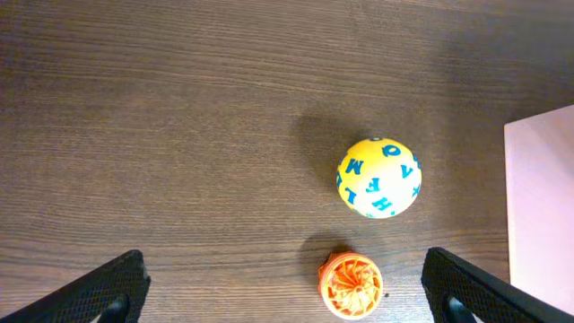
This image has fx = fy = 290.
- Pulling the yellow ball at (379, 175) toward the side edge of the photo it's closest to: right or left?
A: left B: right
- B
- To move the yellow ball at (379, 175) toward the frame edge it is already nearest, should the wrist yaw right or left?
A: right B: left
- B
